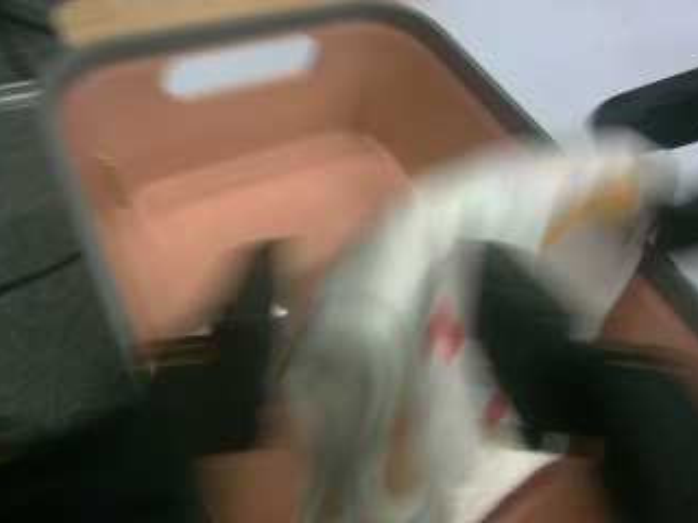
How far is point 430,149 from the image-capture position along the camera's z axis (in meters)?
0.280

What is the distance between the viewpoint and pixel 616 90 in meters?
0.413

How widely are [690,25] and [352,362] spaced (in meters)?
0.606

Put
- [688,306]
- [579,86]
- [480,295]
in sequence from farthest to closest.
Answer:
[579,86], [688,306], [480,295]

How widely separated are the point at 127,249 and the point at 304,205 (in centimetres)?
10.1

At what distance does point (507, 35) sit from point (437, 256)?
0.403 m

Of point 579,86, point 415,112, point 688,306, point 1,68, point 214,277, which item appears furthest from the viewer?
point 1,68

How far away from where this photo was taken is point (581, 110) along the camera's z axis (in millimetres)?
388

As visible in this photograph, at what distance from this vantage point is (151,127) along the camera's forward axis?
237 millimetres

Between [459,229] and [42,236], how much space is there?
3.411ft

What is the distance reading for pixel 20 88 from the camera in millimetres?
1098

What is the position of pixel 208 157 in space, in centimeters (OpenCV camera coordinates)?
(-8.2, -6.0, 27.2)

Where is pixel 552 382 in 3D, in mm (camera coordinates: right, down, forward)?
(29, 17, 69)

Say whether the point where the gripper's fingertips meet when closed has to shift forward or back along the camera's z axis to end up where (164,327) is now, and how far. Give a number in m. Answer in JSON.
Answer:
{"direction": "forward", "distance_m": 0.117}

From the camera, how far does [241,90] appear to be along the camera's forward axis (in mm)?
251

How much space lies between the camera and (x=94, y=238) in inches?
5.96

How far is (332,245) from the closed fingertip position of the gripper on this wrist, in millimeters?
163

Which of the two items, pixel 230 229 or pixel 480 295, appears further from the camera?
pixel 230 229

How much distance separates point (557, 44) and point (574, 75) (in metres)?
0.042

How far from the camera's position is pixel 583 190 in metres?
0.120

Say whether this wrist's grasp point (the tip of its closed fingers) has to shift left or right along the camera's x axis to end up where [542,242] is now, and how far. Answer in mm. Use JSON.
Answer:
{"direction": "right", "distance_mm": 43}

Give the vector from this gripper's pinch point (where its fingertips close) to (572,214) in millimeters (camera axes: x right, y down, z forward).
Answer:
(51, -14, 10)

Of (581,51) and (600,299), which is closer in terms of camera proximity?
(600,299)

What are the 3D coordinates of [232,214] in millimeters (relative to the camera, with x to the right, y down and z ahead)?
(-67, -27, 271)

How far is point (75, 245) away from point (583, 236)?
3.303 feet

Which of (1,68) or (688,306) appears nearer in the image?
(688,306)

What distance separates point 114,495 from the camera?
4.9 centimetres
